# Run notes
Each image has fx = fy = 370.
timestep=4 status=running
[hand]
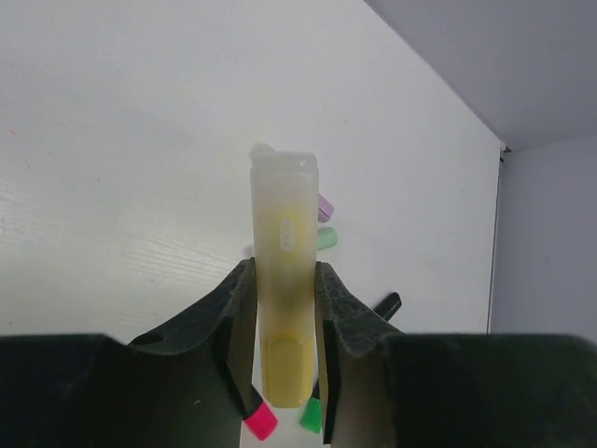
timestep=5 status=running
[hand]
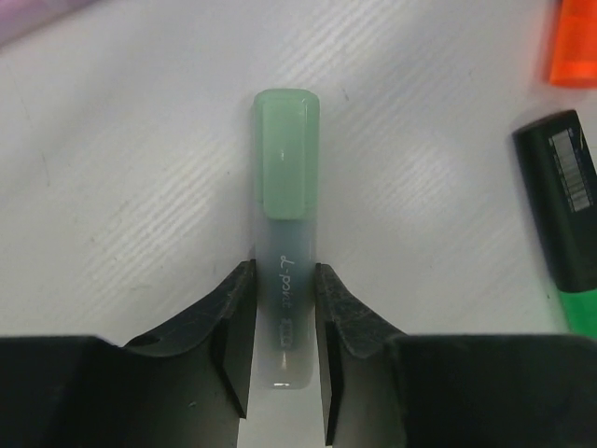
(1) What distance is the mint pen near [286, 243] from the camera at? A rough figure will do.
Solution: 0.14 meters
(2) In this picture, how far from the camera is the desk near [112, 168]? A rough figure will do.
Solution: 0.14 meters
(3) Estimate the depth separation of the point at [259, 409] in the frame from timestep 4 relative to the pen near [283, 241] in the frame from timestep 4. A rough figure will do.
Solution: 0.22 meters
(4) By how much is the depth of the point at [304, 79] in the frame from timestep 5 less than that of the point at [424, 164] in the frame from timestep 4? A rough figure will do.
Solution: 0.46 meters
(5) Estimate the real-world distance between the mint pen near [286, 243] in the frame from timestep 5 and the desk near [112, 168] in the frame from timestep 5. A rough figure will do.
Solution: 0.07 meters
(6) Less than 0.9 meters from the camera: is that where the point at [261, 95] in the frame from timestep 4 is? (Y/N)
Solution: Y
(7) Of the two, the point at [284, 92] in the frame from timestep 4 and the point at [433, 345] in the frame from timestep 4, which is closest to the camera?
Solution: the point at [433, 345] in the frame from timestep 4
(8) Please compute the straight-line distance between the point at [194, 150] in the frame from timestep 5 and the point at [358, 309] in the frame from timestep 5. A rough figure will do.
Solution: 0.09 meters
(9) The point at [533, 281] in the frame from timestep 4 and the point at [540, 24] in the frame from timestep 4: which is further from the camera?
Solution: the point at [533, 281] in the frame from timestep 4
